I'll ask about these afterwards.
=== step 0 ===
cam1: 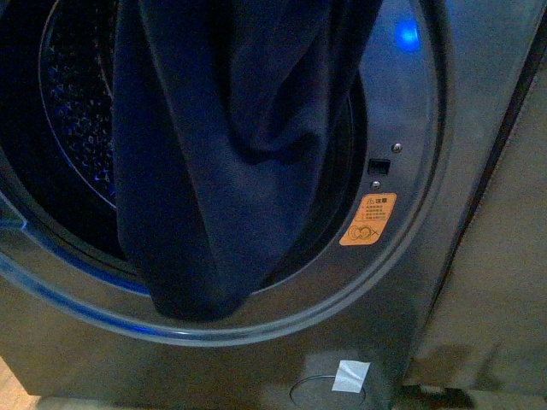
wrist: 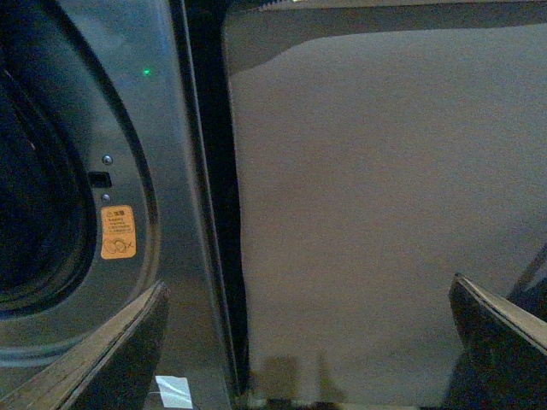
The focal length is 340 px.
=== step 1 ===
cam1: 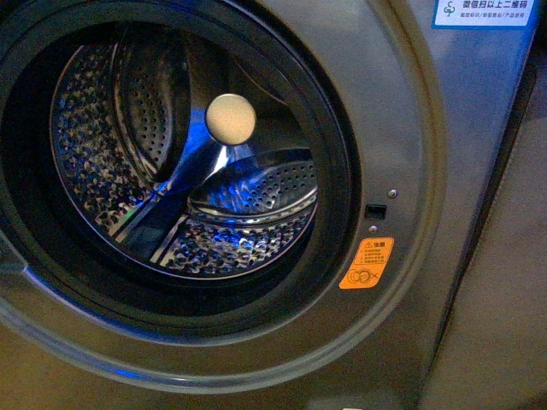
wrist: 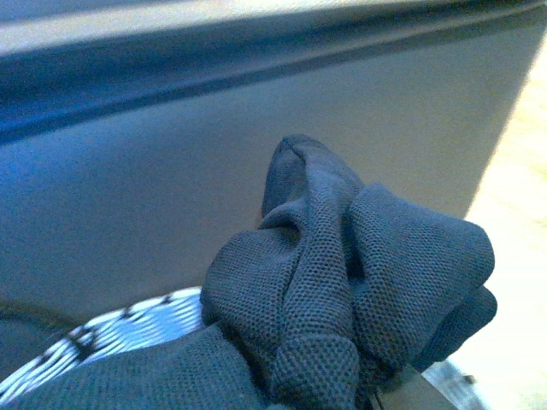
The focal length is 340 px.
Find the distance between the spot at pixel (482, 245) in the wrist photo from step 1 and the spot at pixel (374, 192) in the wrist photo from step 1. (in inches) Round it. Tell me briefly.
1 in or so.
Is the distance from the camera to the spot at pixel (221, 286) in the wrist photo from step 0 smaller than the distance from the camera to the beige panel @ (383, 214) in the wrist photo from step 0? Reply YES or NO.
NO
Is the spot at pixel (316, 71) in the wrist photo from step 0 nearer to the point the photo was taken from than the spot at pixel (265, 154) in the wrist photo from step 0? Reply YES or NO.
YES
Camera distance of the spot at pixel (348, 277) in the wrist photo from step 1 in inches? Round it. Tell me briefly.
I'd estimate 3 in.
